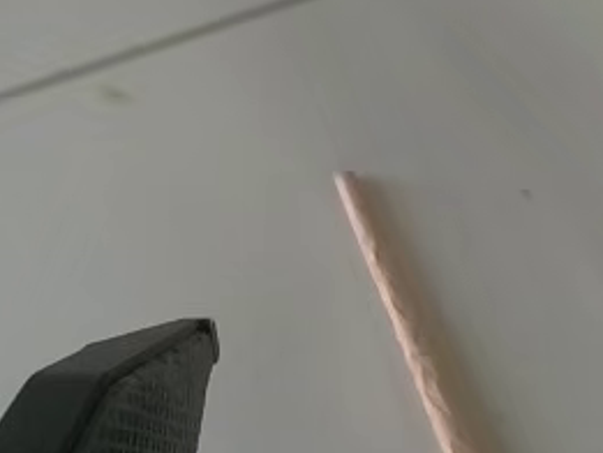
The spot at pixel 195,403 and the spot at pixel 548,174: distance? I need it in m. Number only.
0.113

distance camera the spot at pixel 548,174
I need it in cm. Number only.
18.9

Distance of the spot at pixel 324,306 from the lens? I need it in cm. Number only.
18.4

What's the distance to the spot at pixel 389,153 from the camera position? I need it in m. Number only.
0.196

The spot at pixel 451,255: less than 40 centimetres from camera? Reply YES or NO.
YES

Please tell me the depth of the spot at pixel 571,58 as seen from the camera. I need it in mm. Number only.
199

